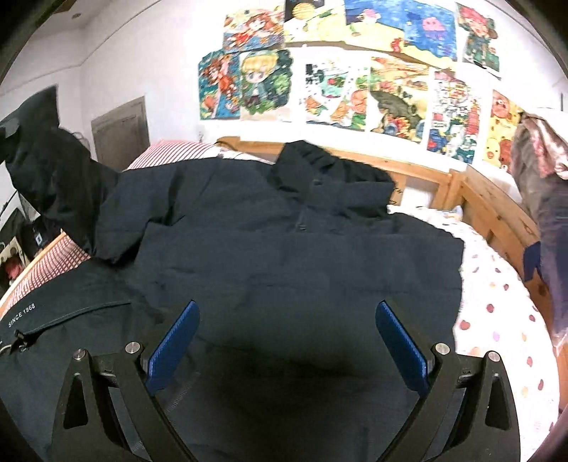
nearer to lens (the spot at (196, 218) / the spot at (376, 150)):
the spot at (196, 218)
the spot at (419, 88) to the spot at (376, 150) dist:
360 mm
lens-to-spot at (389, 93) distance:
664 mm
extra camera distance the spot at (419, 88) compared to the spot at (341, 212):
231 mm
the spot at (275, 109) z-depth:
836 mm
